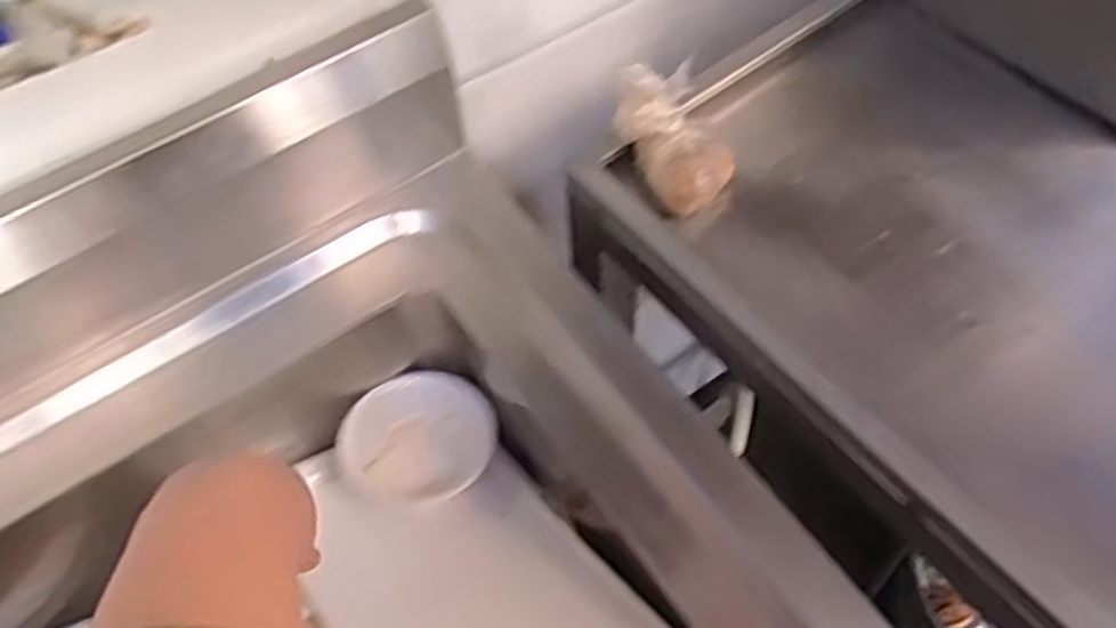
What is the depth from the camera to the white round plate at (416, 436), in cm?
68.5
